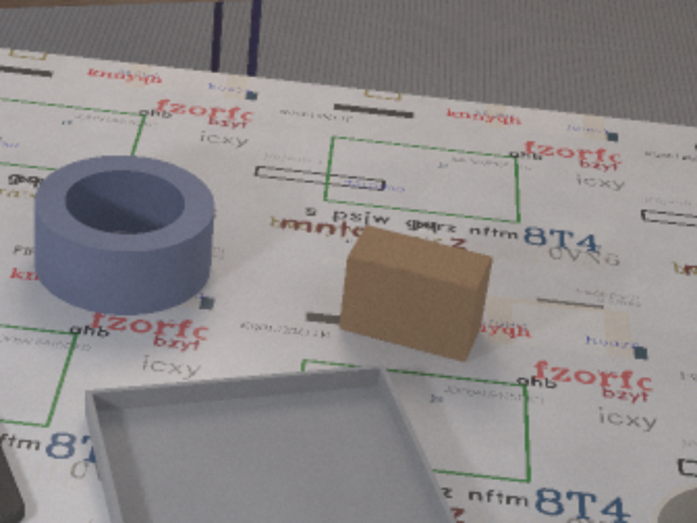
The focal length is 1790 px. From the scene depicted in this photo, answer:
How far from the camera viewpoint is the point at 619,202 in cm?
128.5

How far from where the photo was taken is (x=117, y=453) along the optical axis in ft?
3.276

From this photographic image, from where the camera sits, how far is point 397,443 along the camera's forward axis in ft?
3.382

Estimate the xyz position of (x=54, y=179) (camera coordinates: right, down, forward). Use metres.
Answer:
(-0.189, -0.053, 1.146)

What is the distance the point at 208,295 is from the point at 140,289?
53 mm

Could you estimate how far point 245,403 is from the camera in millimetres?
1047

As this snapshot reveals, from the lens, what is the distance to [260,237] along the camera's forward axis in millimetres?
1201

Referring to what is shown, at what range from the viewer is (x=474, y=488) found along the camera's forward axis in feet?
3.310

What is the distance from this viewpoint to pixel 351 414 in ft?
3.441

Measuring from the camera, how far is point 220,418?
3.391ft

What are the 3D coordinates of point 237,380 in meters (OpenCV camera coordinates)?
(-0.065, 0.070, 1.042)
